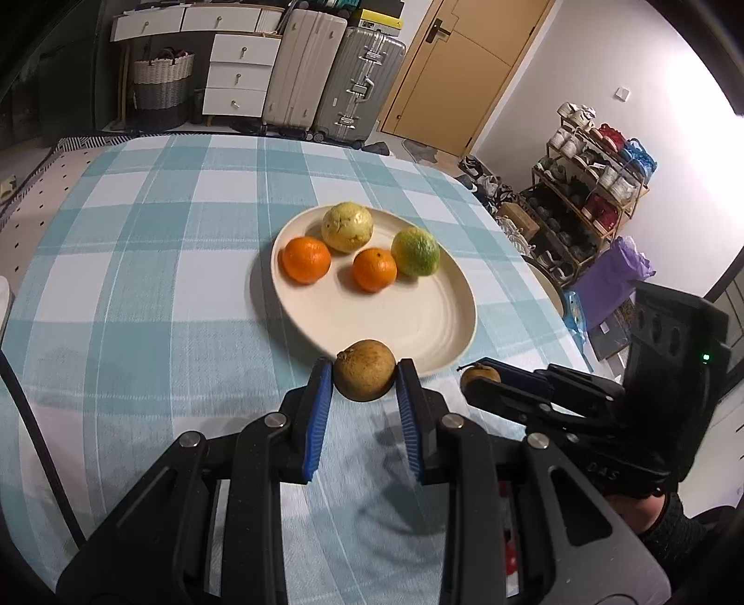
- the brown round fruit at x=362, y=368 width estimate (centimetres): 2.6
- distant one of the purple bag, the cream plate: purple bag
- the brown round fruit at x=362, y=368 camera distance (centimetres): 11.4
